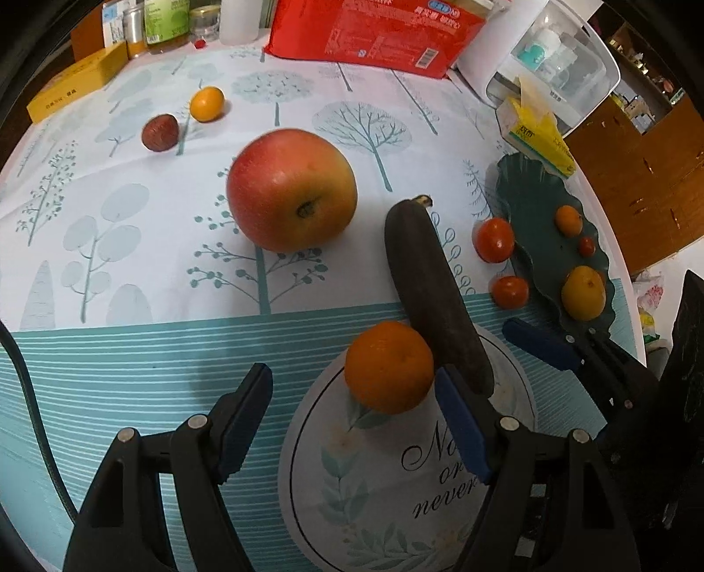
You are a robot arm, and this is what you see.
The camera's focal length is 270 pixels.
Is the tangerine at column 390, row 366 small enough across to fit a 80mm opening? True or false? True.
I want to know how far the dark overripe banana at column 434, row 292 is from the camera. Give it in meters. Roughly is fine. Around 0.14m.
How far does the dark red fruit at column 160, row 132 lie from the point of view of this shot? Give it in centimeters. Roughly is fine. Around 14cm.
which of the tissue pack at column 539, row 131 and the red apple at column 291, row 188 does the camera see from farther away The tissue pack.
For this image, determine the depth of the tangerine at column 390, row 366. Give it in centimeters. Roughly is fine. Around 12cm.
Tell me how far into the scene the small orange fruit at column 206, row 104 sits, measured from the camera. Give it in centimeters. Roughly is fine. Around 16cm.
